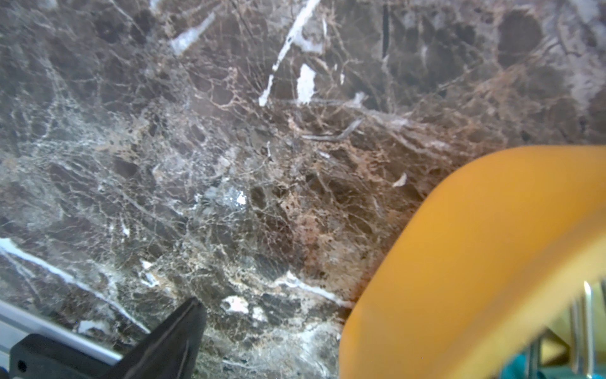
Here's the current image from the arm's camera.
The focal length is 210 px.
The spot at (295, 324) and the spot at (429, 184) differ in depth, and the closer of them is the spot at (429, 184).
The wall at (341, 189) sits 9.9 cm from the camera.
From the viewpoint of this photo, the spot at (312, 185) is 10.0 cm away.
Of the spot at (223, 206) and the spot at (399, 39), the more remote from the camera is the spot at (223, 206).
